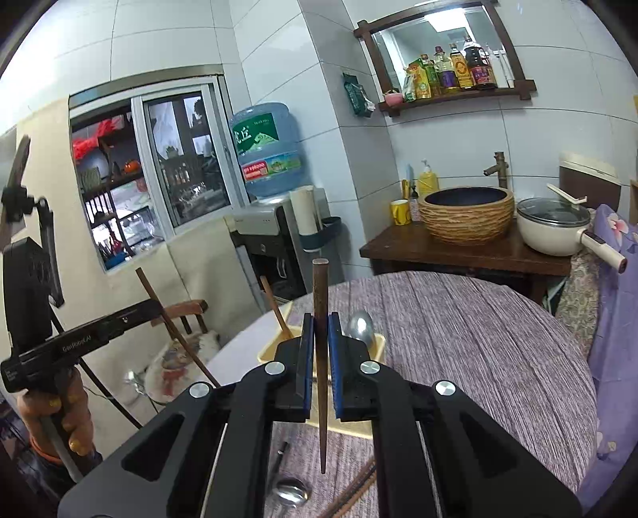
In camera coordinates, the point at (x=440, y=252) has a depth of 739 mm.
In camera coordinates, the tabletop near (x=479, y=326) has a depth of 399 mm.
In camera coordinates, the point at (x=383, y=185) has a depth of 1072 mm.
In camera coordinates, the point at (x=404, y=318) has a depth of 503 mm.
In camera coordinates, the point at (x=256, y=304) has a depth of 1210 mm.
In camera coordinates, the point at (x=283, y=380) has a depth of 70 mm.
